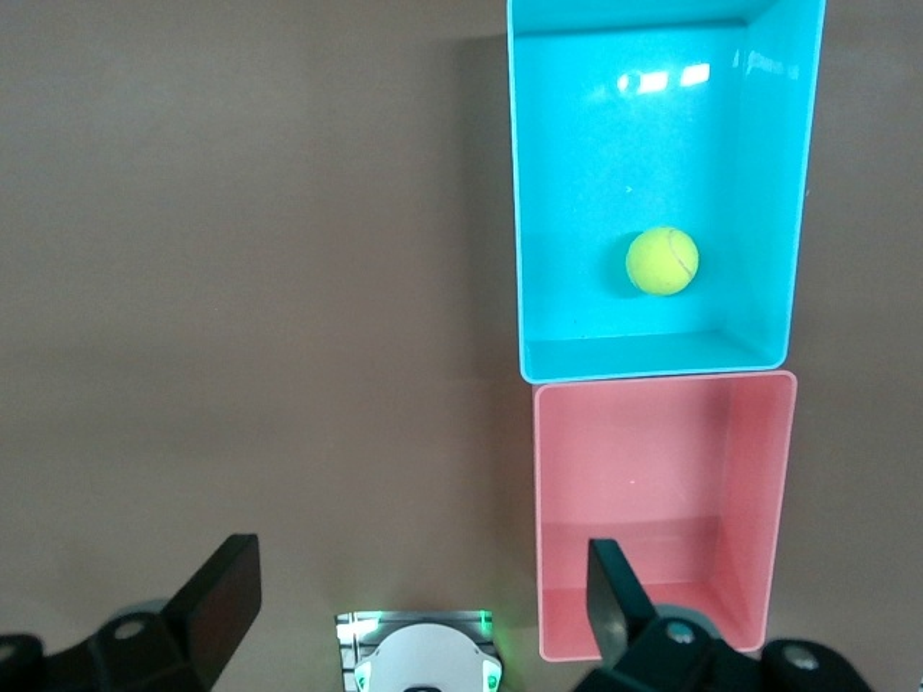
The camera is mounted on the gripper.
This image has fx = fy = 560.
Suppose the pink bin located at (x=661, y=464) moved straight down the image without any sideways drift. Would it end up in the right half of the frame?
(1) yes
(2) no
-> 1
Suppose a robot drags the pink bin located at (x=661, y=464) a little to the left. Relative to the image, is that away from the centre or toward the centre?
(1) away from the centre
(2) toward the centre
-> 2
If a curtain were drawn across the photo starting from the left edge, would the tennis ball located at (x=661, y=263) be hidden before the centre is?
(1) yes
(2) no
-> 2
